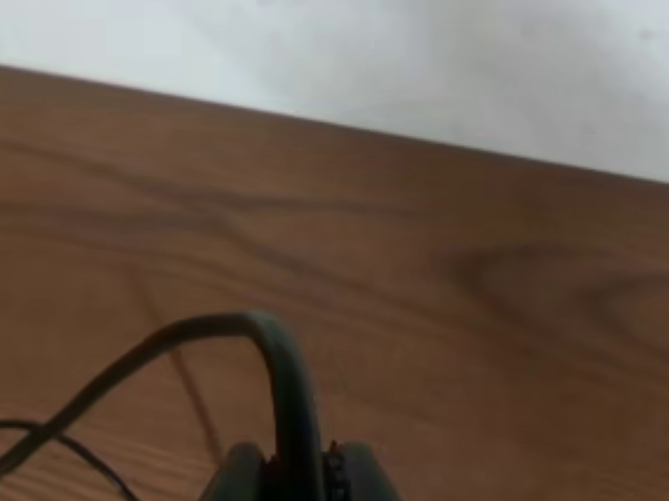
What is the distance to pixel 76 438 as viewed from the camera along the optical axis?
509mm

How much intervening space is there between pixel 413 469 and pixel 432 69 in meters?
0.263

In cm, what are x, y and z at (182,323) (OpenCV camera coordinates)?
(-10.7, 5.1, 53.5)

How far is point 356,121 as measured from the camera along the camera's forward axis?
23.58 inches

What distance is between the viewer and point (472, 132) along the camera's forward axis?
0.573 metres

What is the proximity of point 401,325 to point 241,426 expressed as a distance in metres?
0.127

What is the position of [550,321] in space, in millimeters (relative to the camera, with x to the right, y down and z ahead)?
(143, 47, 521)

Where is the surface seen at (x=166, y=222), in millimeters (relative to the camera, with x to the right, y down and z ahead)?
(-129, -22, 581)

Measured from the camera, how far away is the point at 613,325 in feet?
1.693

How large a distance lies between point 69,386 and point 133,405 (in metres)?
0.049

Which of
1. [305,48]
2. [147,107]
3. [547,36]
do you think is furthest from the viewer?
[147,107]

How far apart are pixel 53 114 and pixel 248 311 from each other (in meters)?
0.260

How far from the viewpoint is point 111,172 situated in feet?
1.990

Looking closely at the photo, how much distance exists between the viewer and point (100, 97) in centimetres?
64.3

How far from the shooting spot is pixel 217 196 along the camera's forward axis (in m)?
0.588

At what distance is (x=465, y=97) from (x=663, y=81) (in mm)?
128

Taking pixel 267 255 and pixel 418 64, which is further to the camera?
pixel 267 255

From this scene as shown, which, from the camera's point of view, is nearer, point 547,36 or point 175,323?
point 547,36

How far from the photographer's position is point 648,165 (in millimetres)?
551

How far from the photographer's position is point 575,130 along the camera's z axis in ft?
1.764

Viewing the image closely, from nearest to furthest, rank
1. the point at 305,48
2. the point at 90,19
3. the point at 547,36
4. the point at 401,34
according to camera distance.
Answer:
the point at 547,36 < the point at 401,34 < the point at 305,48 < the point at 90,19

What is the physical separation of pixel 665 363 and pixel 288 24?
0.334m

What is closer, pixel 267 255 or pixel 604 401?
pixel 604 401
